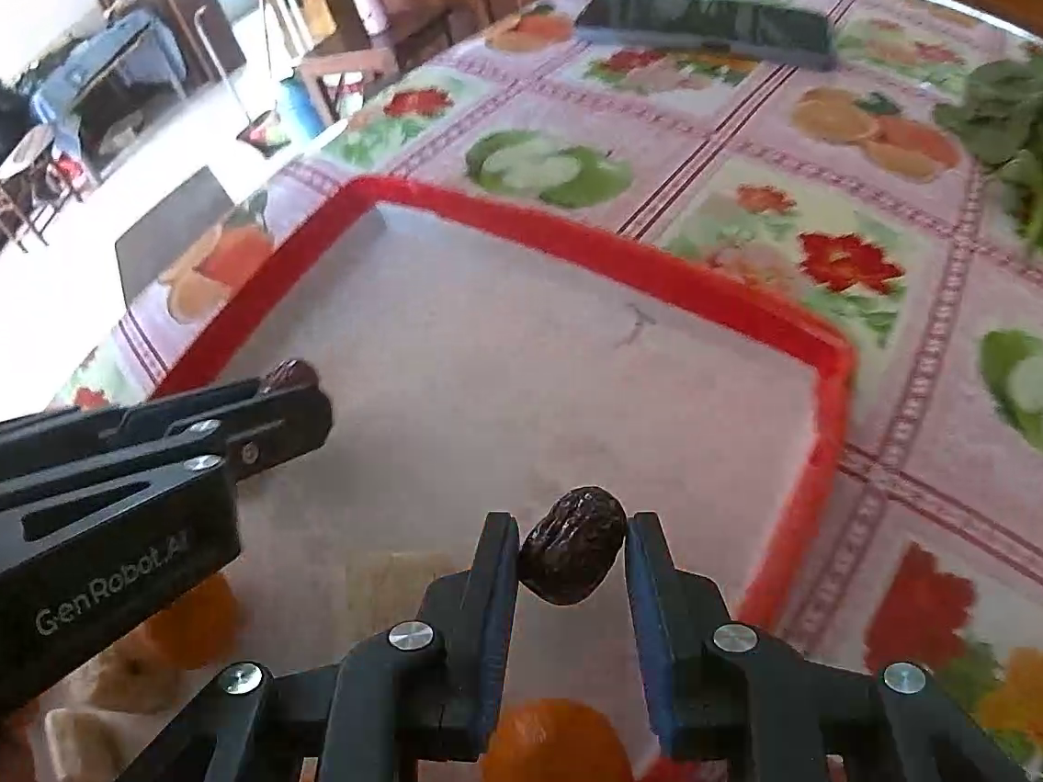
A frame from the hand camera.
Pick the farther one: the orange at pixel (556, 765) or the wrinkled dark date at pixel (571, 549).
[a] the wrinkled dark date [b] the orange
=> a
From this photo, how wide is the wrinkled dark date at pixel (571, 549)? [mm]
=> 18 mm
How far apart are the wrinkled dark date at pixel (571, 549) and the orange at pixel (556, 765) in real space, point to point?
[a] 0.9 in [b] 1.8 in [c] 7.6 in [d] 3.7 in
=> b
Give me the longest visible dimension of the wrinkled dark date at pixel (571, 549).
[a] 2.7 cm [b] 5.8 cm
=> a
